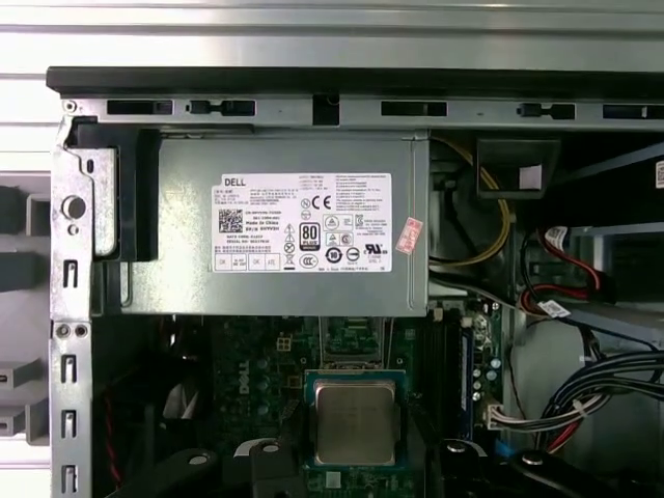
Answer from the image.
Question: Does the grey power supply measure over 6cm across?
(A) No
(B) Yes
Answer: (B)

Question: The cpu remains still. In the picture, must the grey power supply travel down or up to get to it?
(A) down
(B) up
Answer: (A)

